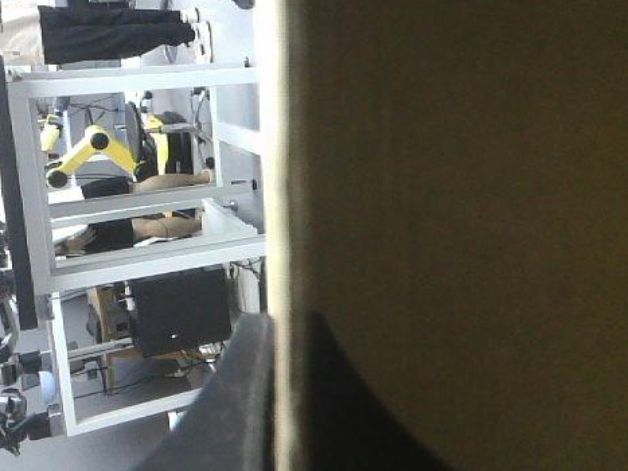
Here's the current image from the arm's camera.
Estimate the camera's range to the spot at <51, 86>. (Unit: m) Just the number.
2.03

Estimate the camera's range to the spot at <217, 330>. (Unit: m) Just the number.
3.56

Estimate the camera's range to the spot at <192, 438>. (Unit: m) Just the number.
0.08

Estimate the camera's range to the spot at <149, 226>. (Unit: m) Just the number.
3.62

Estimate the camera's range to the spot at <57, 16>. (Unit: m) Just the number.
3.45

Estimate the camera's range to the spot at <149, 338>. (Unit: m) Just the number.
3.42

